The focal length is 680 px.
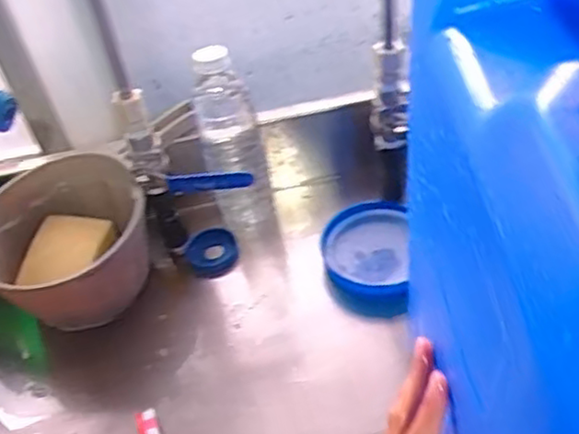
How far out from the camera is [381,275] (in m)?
0.701

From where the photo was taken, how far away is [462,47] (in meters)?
0.363

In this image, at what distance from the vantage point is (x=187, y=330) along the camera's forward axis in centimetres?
69.7

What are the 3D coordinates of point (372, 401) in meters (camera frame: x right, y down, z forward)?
(0.074, 0.165, 0.596)

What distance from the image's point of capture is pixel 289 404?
0.618 metres

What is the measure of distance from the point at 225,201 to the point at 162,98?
0.169m

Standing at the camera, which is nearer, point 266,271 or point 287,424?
point 287,424

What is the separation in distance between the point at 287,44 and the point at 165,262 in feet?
0.980

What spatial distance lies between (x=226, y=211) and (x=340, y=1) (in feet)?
0.901

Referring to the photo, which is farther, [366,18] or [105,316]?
[366,18]

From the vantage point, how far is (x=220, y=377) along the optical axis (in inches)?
25.79

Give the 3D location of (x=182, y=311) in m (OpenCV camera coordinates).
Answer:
(-0.112, 0.100, 0.715)

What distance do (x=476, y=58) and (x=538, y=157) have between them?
130mm

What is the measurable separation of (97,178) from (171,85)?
16.2cm

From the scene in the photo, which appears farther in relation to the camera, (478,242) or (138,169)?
(138,169)

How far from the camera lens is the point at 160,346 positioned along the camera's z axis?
688mm

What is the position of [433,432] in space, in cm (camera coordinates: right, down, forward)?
(8.0, 12.0, 36.8)

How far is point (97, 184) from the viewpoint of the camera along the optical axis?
30.14 inches

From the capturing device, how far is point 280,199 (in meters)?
0.825

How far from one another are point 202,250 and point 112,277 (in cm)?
11.6

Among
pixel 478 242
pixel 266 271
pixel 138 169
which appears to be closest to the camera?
pixel 478 242

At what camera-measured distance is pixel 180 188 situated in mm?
666

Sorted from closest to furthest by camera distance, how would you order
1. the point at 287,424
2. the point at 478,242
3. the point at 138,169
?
the point at 478,242 < the point at 287,424 < the point at 138,169
